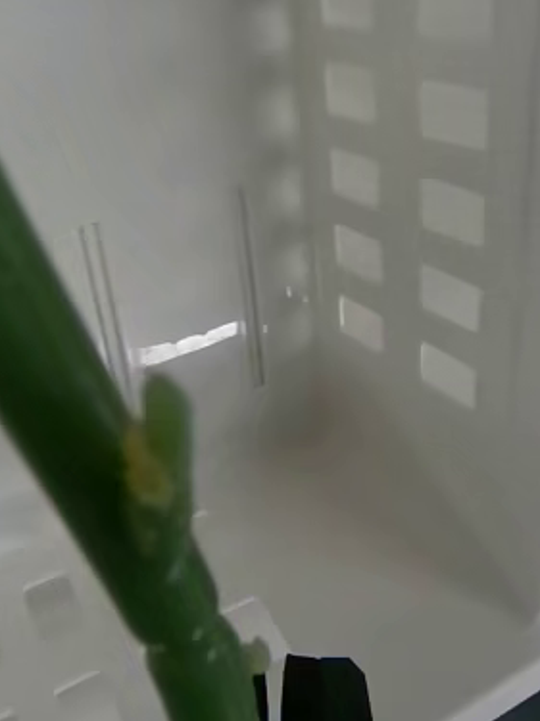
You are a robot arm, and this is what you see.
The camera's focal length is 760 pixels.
deeper of point 204,383 and point 510,60: Point 204,383
point 539,577 depth: 21.6 centimeters
point 123,650 depth value: 22.7 centimeters
spatial distance point 510,60 to point 204,383: 13.7 centimeters
